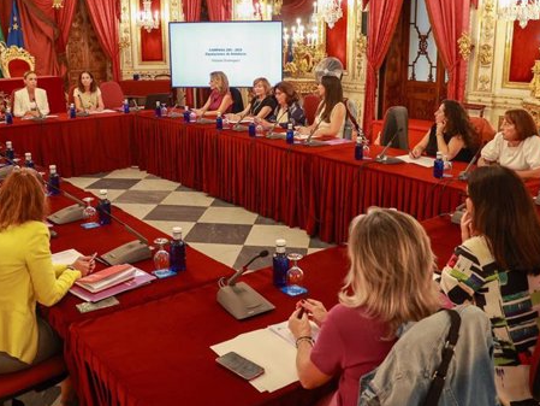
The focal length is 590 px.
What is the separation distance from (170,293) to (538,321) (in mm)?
1218

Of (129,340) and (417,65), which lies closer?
(129,340)

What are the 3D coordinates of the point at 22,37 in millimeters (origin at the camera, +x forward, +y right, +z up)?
(9476, -4038, 2685)

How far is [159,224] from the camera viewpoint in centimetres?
499

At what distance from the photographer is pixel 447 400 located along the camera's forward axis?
1.22 m

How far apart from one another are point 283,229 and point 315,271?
249cm

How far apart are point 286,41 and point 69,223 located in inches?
250

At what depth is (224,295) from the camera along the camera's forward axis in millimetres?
2053

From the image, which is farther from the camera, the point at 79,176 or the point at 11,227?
the point at 79,176

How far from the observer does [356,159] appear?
4.22m

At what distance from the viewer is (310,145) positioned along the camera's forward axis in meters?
4.68

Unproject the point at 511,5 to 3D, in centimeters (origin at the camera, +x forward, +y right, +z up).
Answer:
(553, 225, 184)

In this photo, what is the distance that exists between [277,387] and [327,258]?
957 mm

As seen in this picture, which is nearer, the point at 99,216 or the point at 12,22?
the point at 99,216

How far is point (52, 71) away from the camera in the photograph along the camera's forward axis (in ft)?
32.2

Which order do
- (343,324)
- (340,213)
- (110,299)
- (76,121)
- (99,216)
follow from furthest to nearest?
(76,121) > (340,213) > (99,216) > (110,299) > (343,324)

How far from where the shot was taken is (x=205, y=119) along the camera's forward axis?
6012 millimetres

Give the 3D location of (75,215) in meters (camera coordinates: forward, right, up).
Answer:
(2.96, -0.98, -0.06)

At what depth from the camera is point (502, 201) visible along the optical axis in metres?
1.77

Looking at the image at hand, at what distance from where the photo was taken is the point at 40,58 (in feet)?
31.8

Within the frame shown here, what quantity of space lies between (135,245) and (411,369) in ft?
5.14

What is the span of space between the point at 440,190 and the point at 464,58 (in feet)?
10.5

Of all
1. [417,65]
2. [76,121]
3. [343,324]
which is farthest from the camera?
[417,65]
